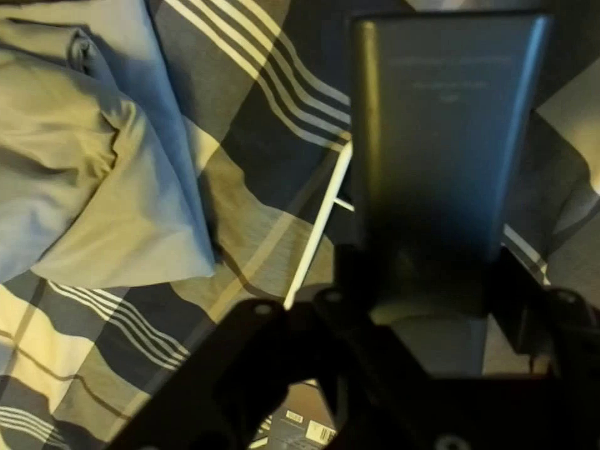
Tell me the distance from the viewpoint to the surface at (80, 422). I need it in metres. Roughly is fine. 0.58 m.
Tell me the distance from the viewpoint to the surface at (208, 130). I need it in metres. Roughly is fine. 0.32 m.
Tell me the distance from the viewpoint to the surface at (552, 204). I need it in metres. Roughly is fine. 0.26 m.
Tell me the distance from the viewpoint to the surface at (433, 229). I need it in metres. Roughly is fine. 0.14 m.
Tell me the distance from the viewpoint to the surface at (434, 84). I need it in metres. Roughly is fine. 0.11 m.
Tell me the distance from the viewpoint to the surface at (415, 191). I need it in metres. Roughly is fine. 0.13 m.
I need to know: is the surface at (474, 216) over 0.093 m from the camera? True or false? True.
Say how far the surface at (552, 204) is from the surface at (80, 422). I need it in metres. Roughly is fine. 0.58 m.
